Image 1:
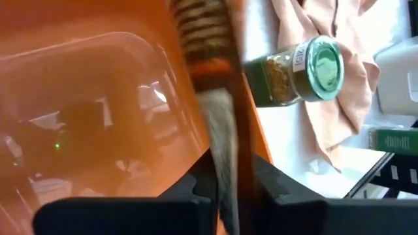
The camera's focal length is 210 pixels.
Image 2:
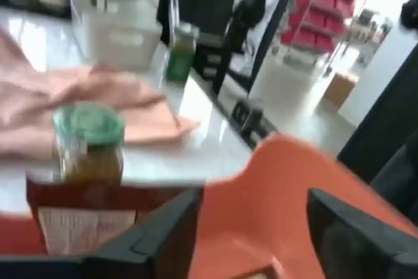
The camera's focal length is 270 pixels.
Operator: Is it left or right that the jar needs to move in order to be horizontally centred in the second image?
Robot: right
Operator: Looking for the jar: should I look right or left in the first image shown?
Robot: right
